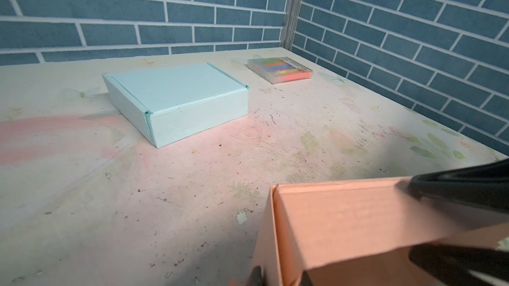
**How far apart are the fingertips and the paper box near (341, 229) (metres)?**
0.038 metres

